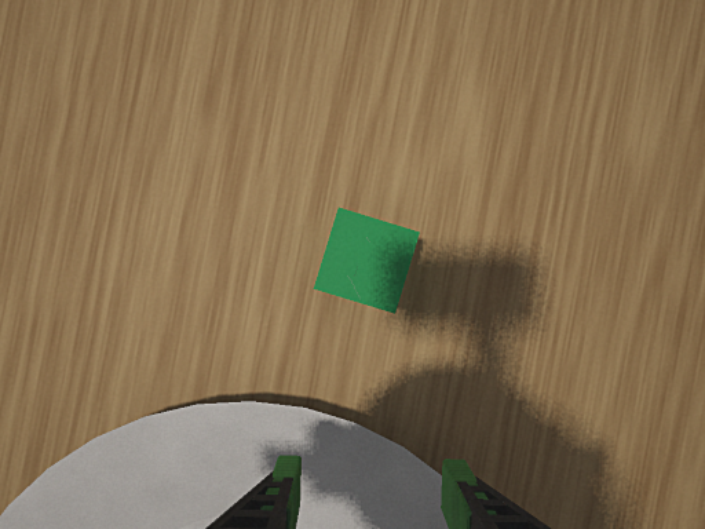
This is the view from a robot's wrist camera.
1. Tell which is farther away: the cube at 366,261 or the spot at 646,412.
The spot at 646,412
2. Estimate how far from the lens the spot at 324,54 is.
19.7 centimetres
3. Please report the distance between the lens and the spot at 501,375.
19.7 centimetres
4. The spot at 501,375 from the cube at 366,261, distance?
8.6 centimetres
5. The spot at 342,360 to the spot at 638,356, how far?
13.3 centimetres
6. Depth of the spot at 121,46 from the viewer?
19.6 centimetres
7. Please compute the straight-line distance between the spot at 324,54 and the spot at 339,81.
1.4 centimetres
